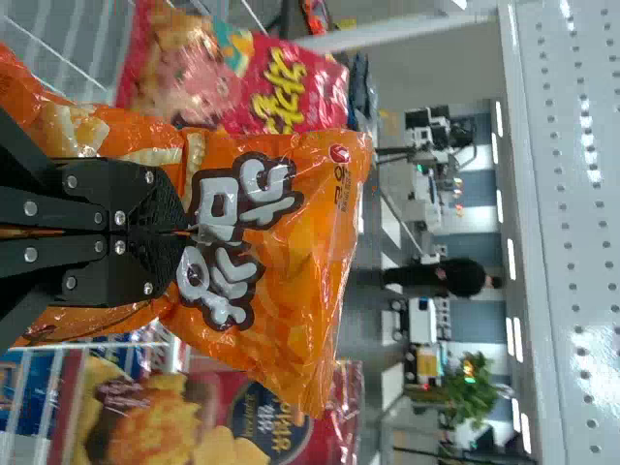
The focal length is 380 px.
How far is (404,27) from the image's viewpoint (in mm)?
409

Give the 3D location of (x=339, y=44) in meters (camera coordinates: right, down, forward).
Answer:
(0.029, -0.214, 0.436)

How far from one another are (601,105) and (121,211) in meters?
0.372

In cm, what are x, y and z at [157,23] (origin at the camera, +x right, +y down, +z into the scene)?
(-15.3, -20.2, 36.9)

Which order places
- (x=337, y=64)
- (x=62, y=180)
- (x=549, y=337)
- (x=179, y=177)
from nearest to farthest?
(x=62, y=180) < (x=179, y=177) < (x=549, y=337) < (x=337, y=64)

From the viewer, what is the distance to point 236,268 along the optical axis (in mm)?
163

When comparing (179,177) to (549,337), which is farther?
(549,337)

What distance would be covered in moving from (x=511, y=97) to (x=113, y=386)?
42.3 centimetres

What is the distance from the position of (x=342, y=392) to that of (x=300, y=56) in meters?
0.353

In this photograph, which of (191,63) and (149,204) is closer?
(149,204)

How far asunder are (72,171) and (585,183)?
35.0cm

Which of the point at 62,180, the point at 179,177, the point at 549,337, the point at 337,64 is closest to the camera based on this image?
the point at 62,180

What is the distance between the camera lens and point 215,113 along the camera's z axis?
0.362 meters

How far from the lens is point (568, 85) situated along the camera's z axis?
0.329 meters

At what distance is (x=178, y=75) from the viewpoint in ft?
1.165

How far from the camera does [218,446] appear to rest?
29.6 cm

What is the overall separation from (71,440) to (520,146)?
43.8 cm

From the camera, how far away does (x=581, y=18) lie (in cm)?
34.0

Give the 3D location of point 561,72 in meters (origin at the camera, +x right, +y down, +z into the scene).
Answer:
(0.218, -0.140, 0.334)

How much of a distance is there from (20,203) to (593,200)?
0.360m

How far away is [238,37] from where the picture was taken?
387 millimetres

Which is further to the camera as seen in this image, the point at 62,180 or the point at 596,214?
the point at 596,214

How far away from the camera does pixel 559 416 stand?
10.76 inches
